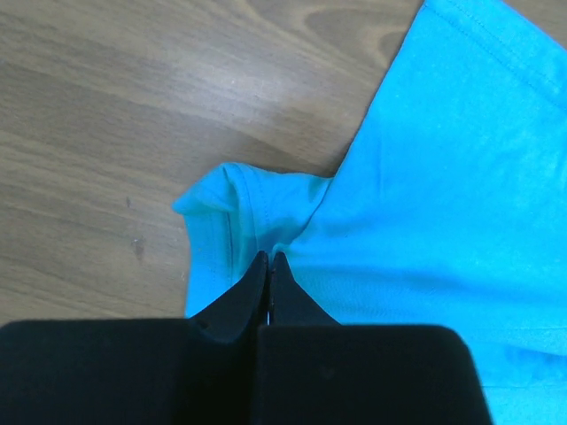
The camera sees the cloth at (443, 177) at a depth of 17.4 centimeters.
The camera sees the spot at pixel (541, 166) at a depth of 17.4 centimeters.
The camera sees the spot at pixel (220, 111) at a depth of 16.5 centimeters.
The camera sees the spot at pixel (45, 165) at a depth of 16.8 centimeters.
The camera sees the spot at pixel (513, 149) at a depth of 17.2 centimeters.
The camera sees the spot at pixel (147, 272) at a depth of 18.2 centimeters.
